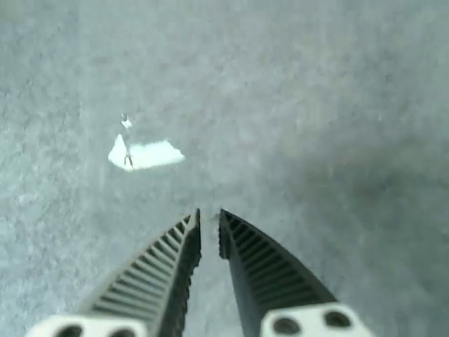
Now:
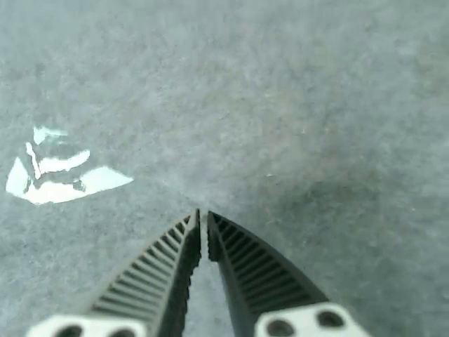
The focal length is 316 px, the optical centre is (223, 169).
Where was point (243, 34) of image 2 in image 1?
[320, 24]
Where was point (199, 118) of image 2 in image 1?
[276, 107]
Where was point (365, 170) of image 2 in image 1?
[439, 165]
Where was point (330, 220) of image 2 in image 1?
[402, 210]
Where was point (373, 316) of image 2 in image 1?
[436, 297]
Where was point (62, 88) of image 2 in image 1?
[148, 74]
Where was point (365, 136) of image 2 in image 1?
[441, 131]
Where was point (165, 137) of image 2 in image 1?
[244, 124]
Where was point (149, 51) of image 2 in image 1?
[227, 41]
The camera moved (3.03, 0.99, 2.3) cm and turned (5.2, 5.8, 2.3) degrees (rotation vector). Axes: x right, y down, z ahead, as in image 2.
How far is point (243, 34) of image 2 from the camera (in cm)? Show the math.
Match in image 1: (320, 24)
Lens distortion: small
With the camera's turn undone = (320, 24) rotated by (-5.2, -5.8, -2.3) degrees = (278, 58)
Shift in x = 278 - 243 = 35 px
Pixels from centre = 278 - 223 = 55 px
Depth = (focal length * move right - pixels from centre * move ahead) / shift = (316 * 3.03 - 55 * 2.3) / 35 = (957.48 - 126.5) / 35 = 830.98 / 35 = 23.7 cm
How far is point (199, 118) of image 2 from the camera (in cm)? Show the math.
Match in image 1: (276, 107)
Lens distortion: small
With the camera's turn undone = (276, 107) rotated by (-5.2, -5.8, -2.3) degrees = (241, 136)
Shift in x = 241 - 199 = 42 px
Pixels from centre = 241 - 223 = 18 px
Depth = (focal length * move right - pixels from centre * move ahead) / shift = (316 * 3.03 - 18 * 2.3) / 42 = (957.48 - 41.4) / 42 = 916.08 / 42 = 21.8 cm
